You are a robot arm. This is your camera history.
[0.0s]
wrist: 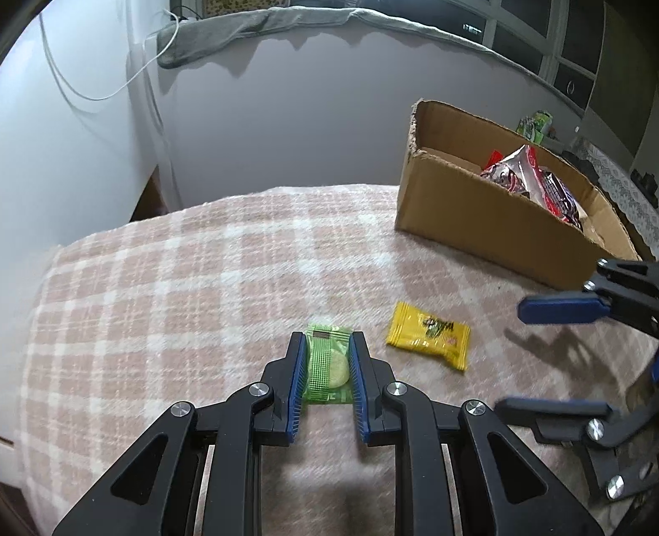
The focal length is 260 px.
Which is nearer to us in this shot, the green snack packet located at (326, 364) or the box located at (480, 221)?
The green snack packet.
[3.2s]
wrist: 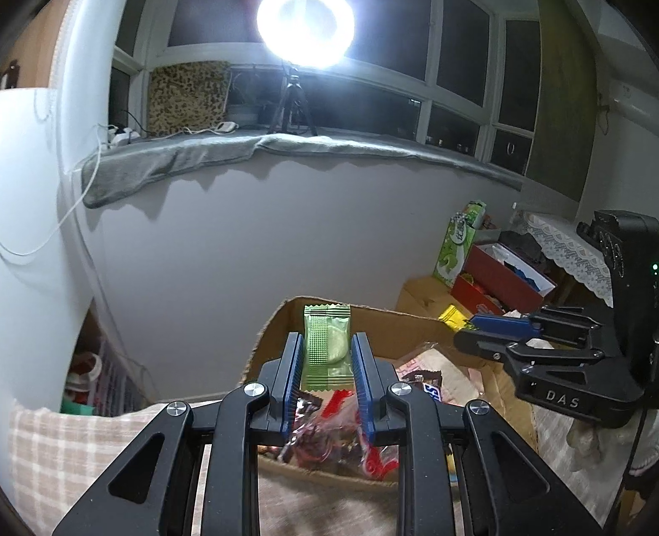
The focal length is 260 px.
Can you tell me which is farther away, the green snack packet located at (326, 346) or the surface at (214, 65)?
The surface at (214, 65).
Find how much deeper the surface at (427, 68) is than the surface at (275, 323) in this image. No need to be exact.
0.96m.
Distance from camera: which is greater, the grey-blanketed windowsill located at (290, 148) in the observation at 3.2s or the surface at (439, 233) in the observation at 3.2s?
The surface at (439, 233) in the observation at 3.2s.
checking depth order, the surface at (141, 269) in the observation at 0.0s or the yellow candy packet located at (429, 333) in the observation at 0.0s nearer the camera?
The yellow candy packet located at (429, 333) in the observation at 0.0s.
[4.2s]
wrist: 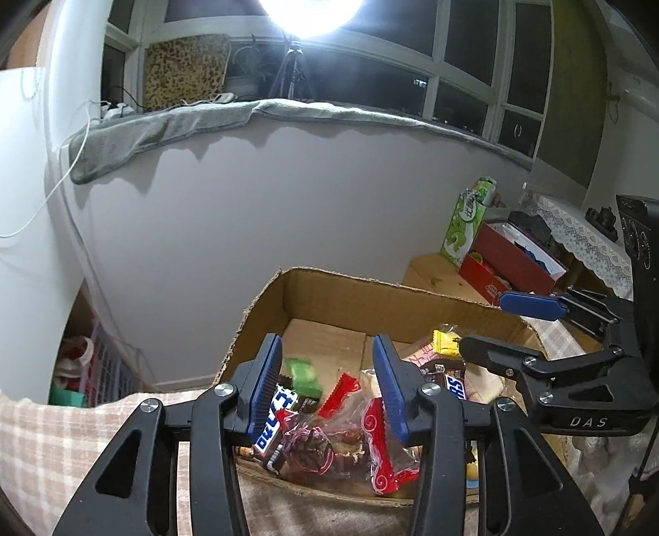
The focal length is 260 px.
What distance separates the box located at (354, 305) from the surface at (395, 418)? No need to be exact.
0.17m.
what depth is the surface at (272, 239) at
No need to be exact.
0.59m.
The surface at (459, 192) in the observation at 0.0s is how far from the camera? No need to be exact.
0.14m.
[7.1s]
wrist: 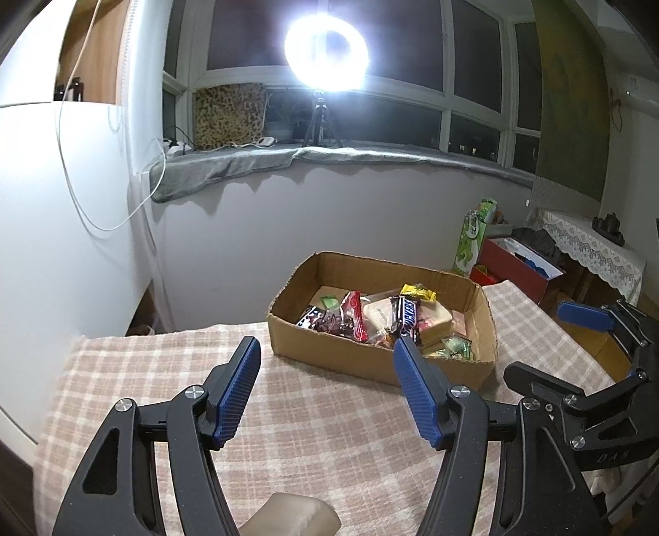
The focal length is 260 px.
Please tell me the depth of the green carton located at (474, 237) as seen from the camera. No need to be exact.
0.86m.
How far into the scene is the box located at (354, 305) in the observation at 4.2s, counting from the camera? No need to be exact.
0.24m.
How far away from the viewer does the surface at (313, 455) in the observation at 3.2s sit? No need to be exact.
0.14m.
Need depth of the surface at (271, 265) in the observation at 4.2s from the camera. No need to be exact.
0.63m.
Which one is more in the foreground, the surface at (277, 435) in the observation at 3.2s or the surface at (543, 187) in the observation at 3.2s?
The surface at (277, 435) in the observation at 3.2s.
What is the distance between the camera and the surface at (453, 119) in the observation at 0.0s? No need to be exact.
0.23m.
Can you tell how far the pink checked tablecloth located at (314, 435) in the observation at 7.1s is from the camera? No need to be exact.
0.21m.
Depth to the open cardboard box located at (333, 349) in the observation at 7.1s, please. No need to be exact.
0.25m.
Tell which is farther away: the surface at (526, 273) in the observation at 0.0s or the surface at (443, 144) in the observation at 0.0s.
The surface at (443, 144) in the observation at 0.0s.
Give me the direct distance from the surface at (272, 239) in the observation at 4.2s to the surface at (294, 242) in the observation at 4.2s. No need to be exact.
0.06m.
